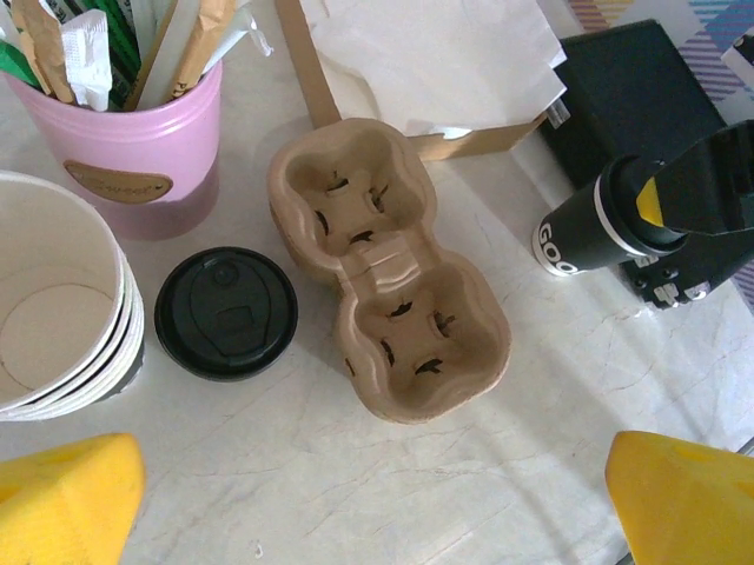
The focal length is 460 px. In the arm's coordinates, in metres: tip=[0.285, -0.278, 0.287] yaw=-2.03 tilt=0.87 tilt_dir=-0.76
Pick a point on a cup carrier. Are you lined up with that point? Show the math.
Cup carrier: at (389, 271)
Going straight down, the gripper lands at: (249, 459)
Error right in the picture ≈ 0.074 m
Error up in the picture ≈ 0.119 m
Picture right, in the arm's axes = (cos(yaw), sin(yaw)) = (cos(-2.03), sin(-2.03)) = (-0.443, -0.896)
Picture up, in the arm's axes = (-sin(yaw), cos(yaw)) = (0.896, -0.443)
Move = error right * picture right + error up * picture up = 0.074 * (-0.443, -0.896) + 0.119 * (0.896, -0.443) = (0.074, -0.119) m
New position = tip + move = (0.285, -0.278) + (0.074, -0.119) = (0.359, -0.397) m
Length of the move = sqrt(0.074^2 + (-0.119)^2) = 0.140 m
Lined up (within 0.02 m)? 0.140 >= 0.02, so no
